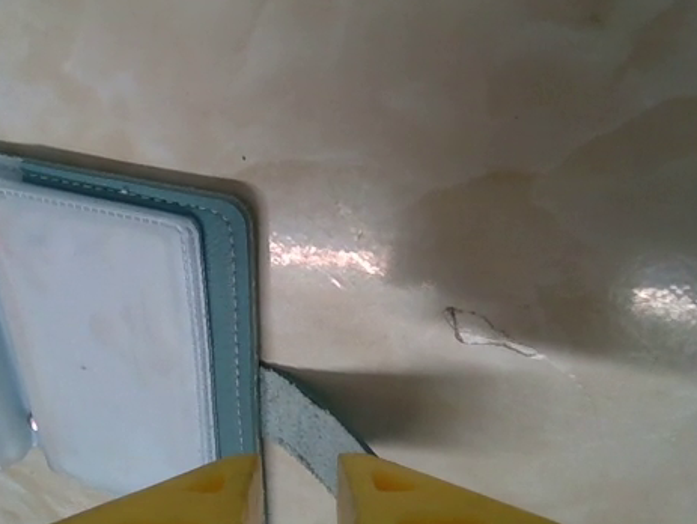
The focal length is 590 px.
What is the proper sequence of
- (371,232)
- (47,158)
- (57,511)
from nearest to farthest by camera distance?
(371,232), (47,158), (57,511)

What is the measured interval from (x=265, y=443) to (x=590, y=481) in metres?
0.073

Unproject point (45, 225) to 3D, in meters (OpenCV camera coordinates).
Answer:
(-0.067, -0.008, 0.125)

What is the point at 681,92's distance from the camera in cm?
8.2

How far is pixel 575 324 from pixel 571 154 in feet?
0.097

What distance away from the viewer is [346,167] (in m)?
0.104

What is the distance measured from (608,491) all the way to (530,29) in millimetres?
86

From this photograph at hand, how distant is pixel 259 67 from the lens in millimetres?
100

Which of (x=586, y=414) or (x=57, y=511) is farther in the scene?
(x=57, y=511)

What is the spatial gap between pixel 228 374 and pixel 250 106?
0.060 meters

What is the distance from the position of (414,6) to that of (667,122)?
3.9 centimetres

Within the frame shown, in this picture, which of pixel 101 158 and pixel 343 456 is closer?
pixel 343 456

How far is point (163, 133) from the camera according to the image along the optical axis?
0.373ft

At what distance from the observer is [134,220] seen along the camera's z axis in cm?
11.6

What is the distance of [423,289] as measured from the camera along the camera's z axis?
110mm

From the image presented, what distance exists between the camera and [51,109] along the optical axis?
0.396 ft

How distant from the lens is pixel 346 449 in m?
0.128

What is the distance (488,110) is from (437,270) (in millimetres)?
29

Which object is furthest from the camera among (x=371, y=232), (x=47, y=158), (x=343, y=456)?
(x=47, y=158)

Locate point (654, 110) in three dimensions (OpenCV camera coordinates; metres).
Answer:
(0.041, -0.021, 0.084)

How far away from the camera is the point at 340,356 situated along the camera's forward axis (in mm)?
124

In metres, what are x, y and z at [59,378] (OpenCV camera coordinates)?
(-0.076, 0.031, 0.149)

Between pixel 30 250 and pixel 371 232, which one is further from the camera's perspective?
pixel 30 250
